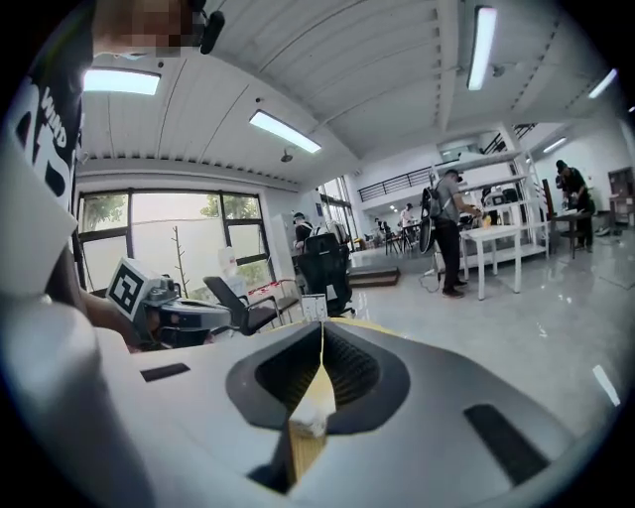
Measured from the camera, the surface at column 261, row 270 is 3.40 m away.
From the viewpoint of this photo, the surface at column 392, row 175 is 4.01 m away.
The photo places the surface at column 421, row 335 at a depth of 1.20 m.
Measured from the camera, the surface at column 444, row 217 is 1.49 m away.
